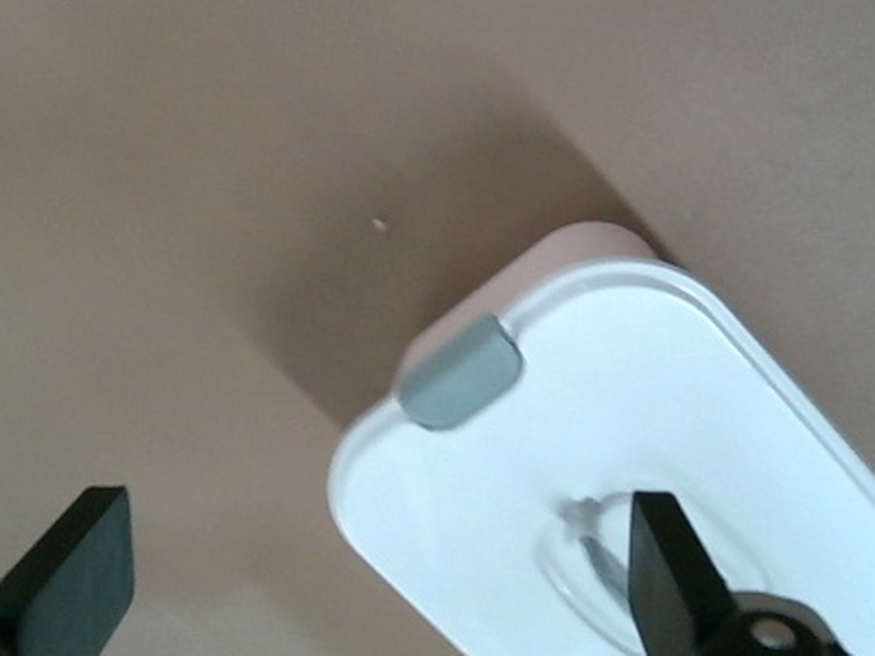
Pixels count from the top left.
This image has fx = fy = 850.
1. How far is the grey clip displaced sideways from the gripper fingers? Round it.
Right: 2 cm
2. Report the depth value at the grey clip. Round it.
41 cm
